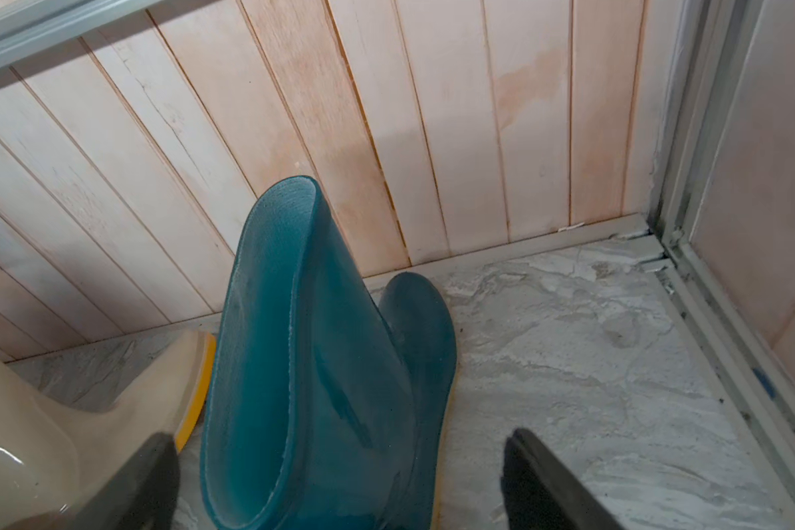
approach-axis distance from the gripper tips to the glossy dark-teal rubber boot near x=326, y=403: 0.08 m
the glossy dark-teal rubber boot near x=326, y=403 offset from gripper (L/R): left: 0.01 m
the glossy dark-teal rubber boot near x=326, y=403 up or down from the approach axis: down
